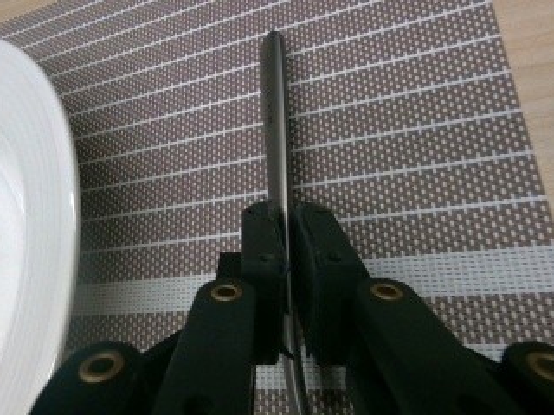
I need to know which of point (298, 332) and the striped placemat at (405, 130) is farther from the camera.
the striped placemat at (405, 130)
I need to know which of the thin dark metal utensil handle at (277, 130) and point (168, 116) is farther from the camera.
point (168, 116)
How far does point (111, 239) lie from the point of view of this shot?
5.4 inches
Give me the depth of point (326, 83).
5.1 inches
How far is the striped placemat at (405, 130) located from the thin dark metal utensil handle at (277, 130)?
1.5 inches
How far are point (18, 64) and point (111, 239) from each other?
2.8 inches
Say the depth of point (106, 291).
5.1 inches
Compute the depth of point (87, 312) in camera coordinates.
5.1 inches
